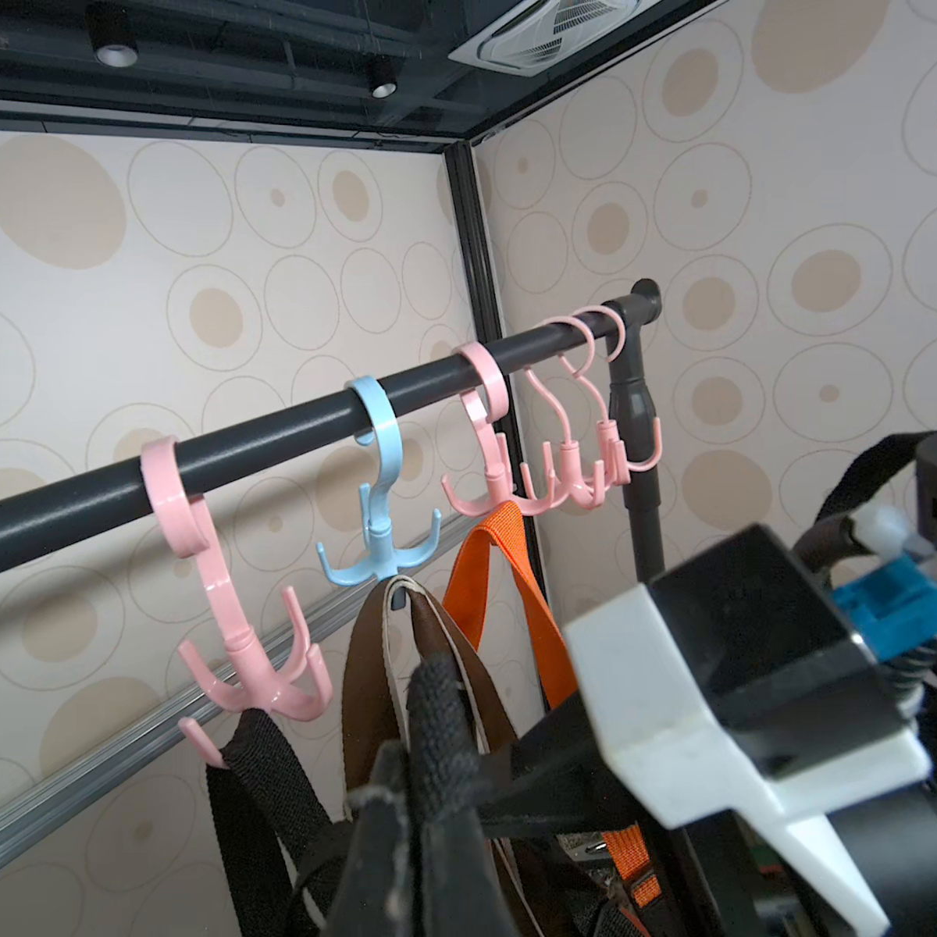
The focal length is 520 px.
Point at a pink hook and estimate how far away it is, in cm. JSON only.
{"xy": [184, 518], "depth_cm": 16.6}
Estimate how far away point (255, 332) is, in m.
0.590
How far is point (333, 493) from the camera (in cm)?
67.1
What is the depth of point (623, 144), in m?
0.637
